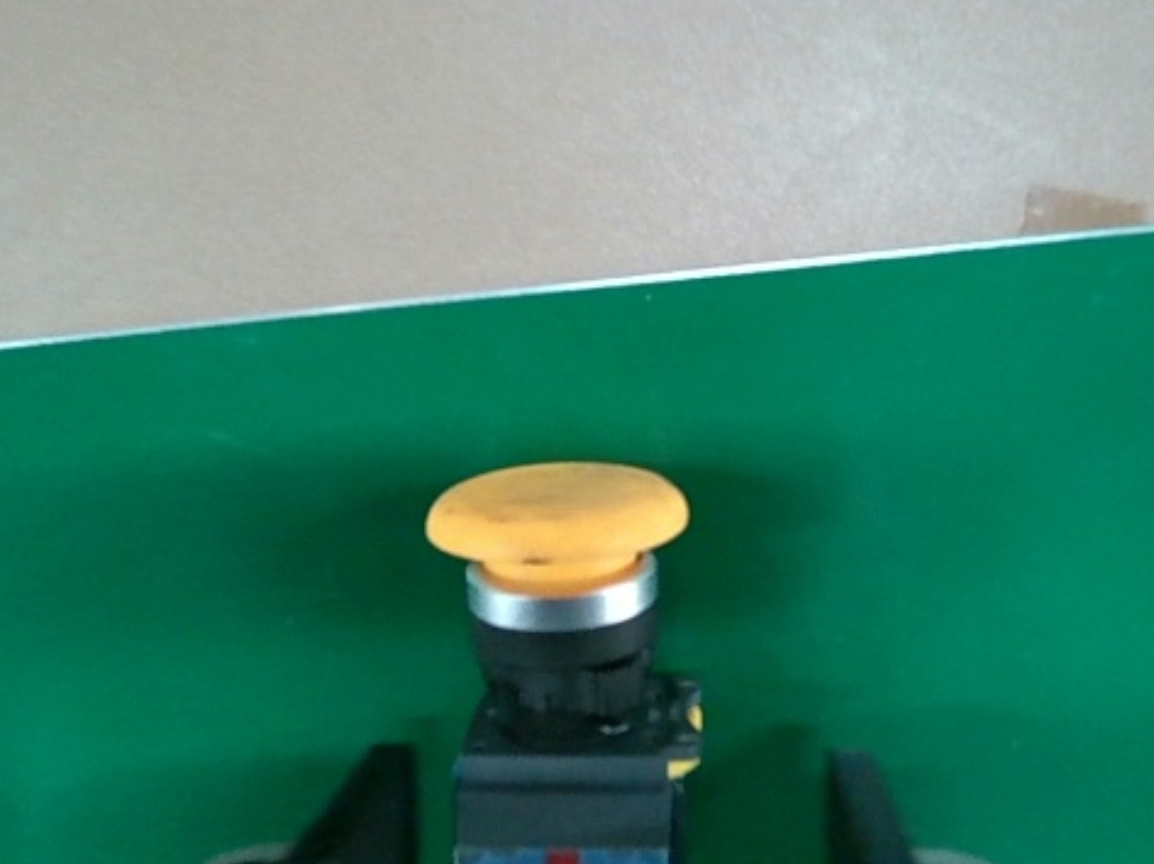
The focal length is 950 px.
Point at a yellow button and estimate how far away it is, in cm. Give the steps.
Pixel: (567, 528)
Edges: (425, 528), (684, 528)
Span in the image = 684 − 425 = 259 px
Physical span ≈ 3.8 cm
Depth = focal length × physical span / span in the image = 950 × 3.8 / 259 = 13.9 cm
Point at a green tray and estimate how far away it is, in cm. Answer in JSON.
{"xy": [1082, 528], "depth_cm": 16.2}
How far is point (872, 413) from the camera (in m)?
0.159
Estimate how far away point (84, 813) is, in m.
0.168
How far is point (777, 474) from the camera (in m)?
0.161
